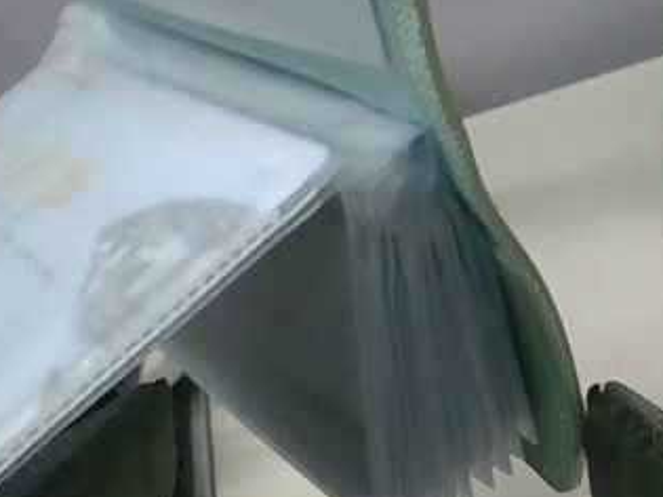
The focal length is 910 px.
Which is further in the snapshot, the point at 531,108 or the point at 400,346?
the point at 531,108

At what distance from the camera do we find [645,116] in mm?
663

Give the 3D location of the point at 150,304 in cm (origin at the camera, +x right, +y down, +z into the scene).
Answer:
(-2.0, 0.6, 10.2)

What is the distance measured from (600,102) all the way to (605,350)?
25.1 centimetres

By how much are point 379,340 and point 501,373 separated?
23mm

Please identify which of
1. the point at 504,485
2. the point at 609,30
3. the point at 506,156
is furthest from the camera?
the point at 609,30

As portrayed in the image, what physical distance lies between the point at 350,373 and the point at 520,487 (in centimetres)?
37.5

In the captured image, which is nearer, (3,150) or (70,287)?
(70,287)

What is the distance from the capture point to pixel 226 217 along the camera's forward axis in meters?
0.106

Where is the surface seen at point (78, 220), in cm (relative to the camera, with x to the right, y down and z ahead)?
(-3.3, -0.4, 12.1)

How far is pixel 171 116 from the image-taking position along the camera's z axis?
0.422ft

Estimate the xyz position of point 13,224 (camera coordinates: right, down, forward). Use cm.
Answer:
(-4.4, -0.3, 12.8)

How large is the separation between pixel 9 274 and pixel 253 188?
1.41 inches

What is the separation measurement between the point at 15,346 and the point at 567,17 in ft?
2.250

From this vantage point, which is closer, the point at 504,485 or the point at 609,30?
the point at 504,485

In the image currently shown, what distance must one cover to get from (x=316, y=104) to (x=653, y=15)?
68.9 cm

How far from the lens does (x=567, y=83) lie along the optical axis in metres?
0.760

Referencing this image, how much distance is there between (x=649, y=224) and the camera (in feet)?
1.905

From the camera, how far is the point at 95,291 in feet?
0.354

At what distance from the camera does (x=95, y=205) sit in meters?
0.122

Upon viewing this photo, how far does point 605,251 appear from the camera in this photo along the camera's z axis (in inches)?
22.56

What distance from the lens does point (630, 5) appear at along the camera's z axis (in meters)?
0.724

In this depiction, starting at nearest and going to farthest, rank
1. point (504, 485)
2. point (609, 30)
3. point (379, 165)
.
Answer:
point (379, 165) < point (504, 485) < point (609, 30)
